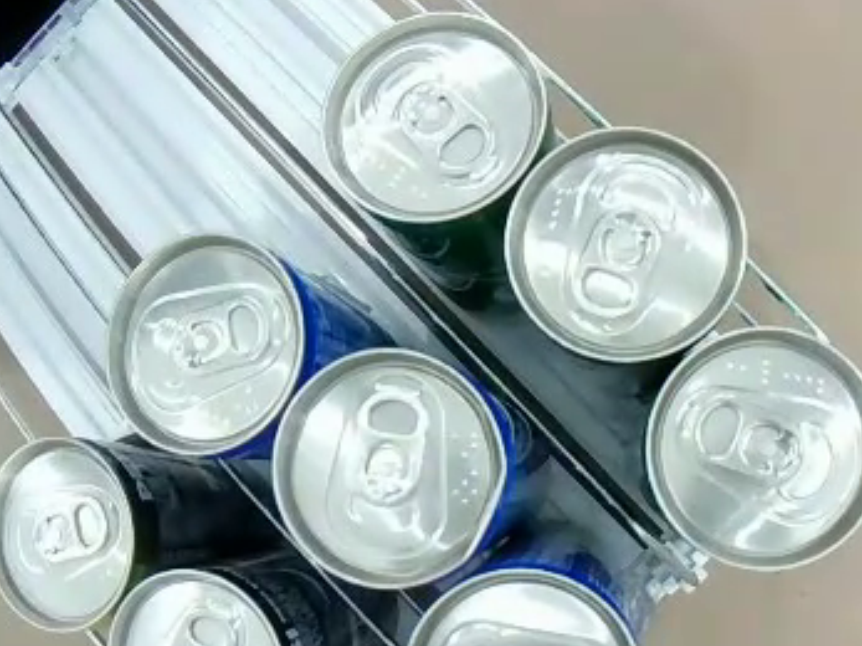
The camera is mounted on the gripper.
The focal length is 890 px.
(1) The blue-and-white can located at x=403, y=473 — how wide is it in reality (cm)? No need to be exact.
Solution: 5 cm
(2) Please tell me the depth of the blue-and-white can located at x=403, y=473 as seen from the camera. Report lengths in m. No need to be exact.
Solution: 0.19 m
